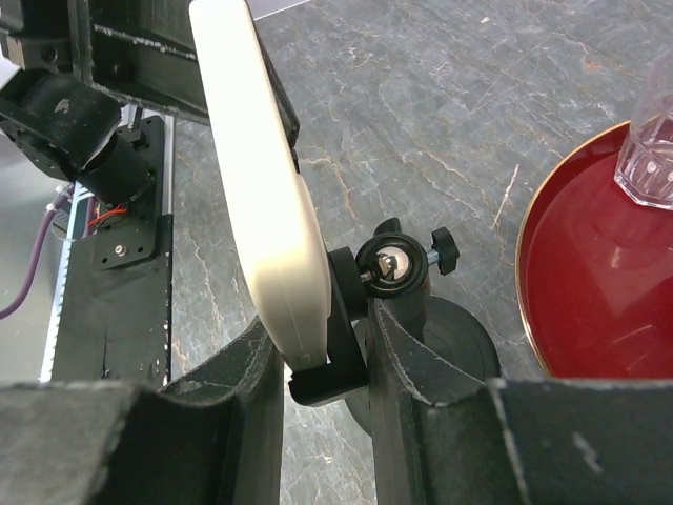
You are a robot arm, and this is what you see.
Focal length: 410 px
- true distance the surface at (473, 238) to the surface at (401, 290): 8 inches
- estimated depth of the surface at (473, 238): 13 inches
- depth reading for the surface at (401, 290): 6 inches
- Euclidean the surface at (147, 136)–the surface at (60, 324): 9 inches
